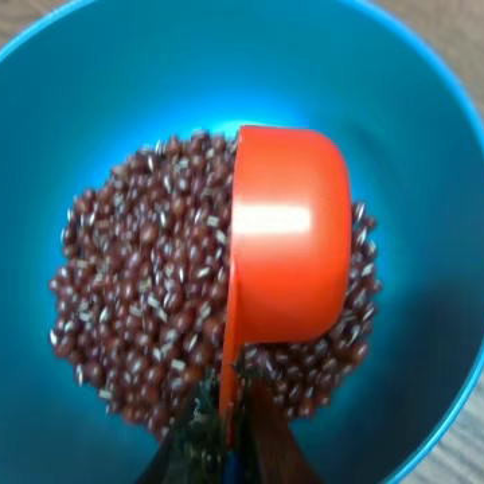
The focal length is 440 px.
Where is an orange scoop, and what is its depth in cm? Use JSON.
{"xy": [291, 241], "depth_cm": 10.1}
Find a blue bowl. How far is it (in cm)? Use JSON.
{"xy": [124, 73], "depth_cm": 16.6}
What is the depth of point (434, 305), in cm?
12.9
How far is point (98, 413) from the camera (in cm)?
14.4
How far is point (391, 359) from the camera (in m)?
0.140
